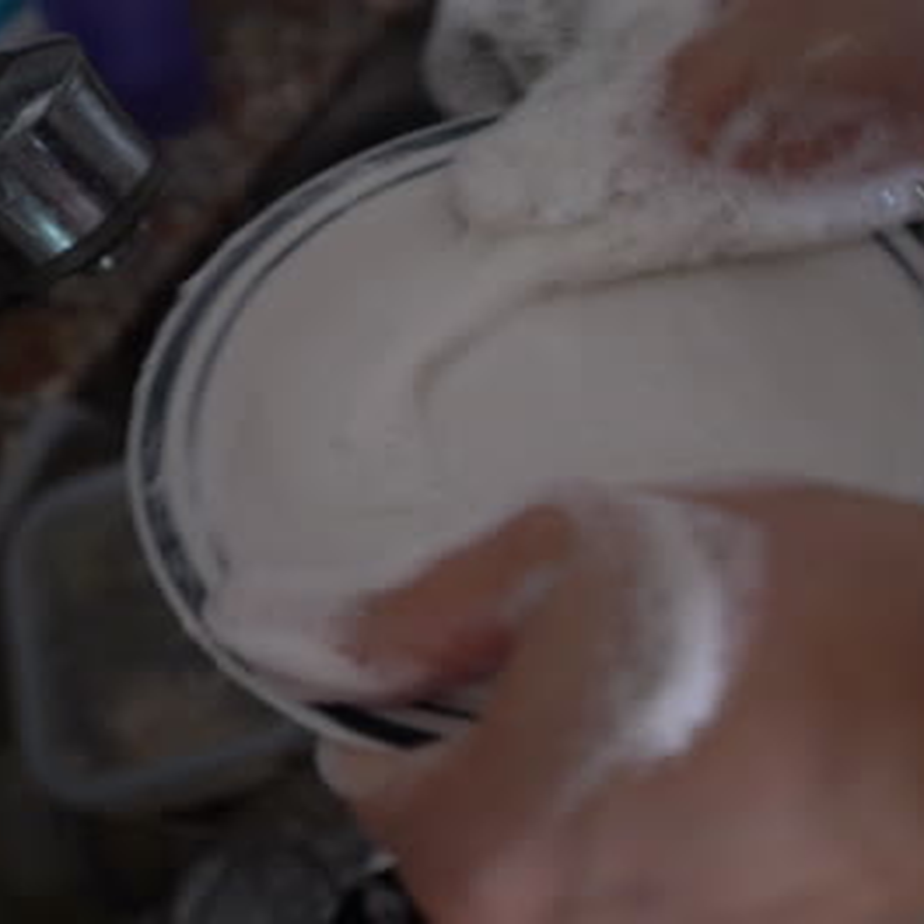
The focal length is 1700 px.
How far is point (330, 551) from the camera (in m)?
0.382
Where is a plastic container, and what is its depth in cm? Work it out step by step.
Location: (120, 670)
Endpoints: (29, 512), (197, 806)
Size in pixels = √((197 - 29)² + (806 - 512)²) = 339 px
Physical size ≈ 12.0 cm
Distance = focal length × physical size / size in pixels = 1700 × 12.0 / 339 = 60.2 cm
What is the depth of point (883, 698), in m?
0.310
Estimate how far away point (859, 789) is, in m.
0.309
